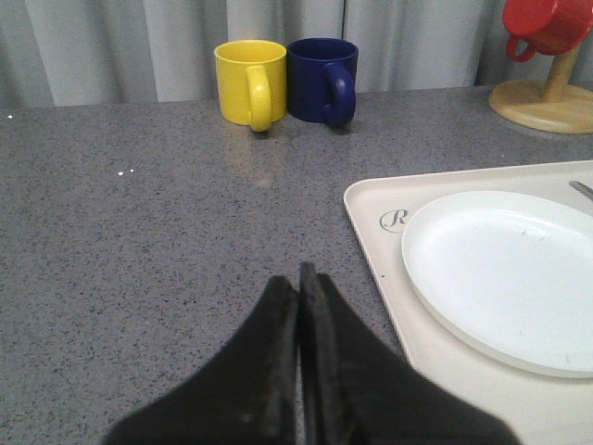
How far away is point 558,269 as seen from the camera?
359 mm

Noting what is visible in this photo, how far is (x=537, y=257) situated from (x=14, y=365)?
38.8 centimetres

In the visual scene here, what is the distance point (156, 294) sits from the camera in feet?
1.120

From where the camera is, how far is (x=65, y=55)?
58.1 cm

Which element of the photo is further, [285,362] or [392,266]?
[392,266]

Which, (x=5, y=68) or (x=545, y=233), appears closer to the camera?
(x=545, y=233)

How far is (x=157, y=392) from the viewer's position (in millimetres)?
278

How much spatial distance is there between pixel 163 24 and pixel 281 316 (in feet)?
1.844

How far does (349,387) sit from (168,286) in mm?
303

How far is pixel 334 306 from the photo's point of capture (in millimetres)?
97

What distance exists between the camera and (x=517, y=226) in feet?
1.312

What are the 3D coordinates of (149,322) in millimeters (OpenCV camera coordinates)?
(-104, 84, 320)

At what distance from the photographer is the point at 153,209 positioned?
1.400 ft

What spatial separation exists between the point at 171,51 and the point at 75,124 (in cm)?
15.2

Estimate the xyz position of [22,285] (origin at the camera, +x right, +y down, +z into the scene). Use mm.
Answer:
(-209, 63, 349)

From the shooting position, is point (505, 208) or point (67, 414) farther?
point (505, 208)

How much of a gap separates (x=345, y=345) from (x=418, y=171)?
425 mm

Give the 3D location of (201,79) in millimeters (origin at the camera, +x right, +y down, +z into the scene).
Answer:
(-132, -169, 628)

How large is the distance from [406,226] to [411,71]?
1.189 feet

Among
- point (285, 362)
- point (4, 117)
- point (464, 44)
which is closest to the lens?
point (285, 362)

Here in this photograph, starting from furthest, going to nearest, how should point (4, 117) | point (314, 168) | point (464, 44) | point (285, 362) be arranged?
1. point (464, 44)
2. point (4, 117)
3. point (314, 168)
4. point (285, 362)

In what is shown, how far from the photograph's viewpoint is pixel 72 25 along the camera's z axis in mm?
565

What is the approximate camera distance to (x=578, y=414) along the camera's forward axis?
0.266m
